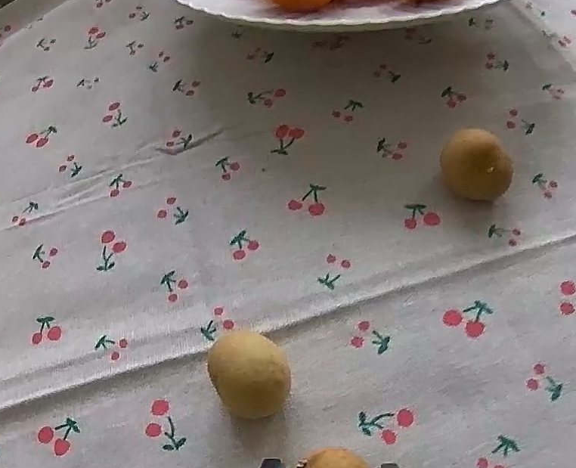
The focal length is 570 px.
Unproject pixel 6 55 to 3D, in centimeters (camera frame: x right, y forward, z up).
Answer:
(-17.5, 31.1, 11.9)

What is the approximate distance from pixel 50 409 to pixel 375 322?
123 millimetres

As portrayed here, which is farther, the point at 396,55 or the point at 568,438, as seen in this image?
the point at 396,55

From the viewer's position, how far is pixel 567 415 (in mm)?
163

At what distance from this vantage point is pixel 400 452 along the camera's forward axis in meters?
0.165

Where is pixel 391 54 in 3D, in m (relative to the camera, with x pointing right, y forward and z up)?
(0.048, 0.264, 0.090)

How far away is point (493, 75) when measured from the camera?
9.81 inches

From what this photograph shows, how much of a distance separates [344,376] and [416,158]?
0.097 m

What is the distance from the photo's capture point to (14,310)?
8.41 inches

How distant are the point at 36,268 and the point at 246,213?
3.63 inches

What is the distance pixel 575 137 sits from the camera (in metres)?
0.224

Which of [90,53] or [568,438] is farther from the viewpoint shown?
[90,53]

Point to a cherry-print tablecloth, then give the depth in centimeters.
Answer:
(44, 206), 24.0 centimeters

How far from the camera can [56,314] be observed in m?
0.209

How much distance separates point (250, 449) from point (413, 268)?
0.086 m

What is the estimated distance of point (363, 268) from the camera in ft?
0.664

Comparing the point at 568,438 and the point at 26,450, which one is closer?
the point at 568,438

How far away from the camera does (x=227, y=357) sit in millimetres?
169
